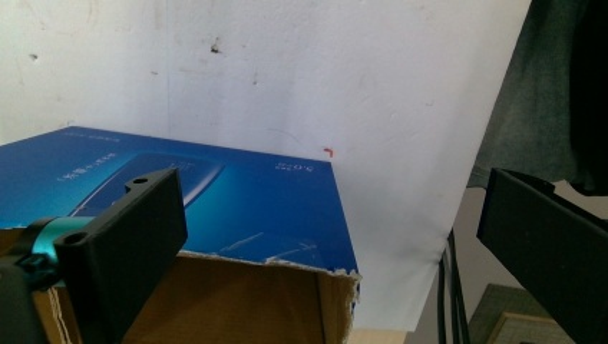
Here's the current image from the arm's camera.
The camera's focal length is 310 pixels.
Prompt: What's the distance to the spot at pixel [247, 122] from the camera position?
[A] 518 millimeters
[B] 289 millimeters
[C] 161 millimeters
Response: [B]

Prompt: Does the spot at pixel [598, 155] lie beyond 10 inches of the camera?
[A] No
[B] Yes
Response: [B]

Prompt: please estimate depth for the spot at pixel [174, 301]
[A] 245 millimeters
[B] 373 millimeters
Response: [A]

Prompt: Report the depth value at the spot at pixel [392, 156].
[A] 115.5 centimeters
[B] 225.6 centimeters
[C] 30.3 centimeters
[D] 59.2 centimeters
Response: [C]

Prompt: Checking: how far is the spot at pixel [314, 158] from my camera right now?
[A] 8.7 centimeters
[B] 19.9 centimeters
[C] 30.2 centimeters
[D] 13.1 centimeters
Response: [C]

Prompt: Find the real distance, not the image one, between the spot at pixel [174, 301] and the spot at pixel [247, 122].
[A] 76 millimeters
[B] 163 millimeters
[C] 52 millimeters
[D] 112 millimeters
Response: [B]

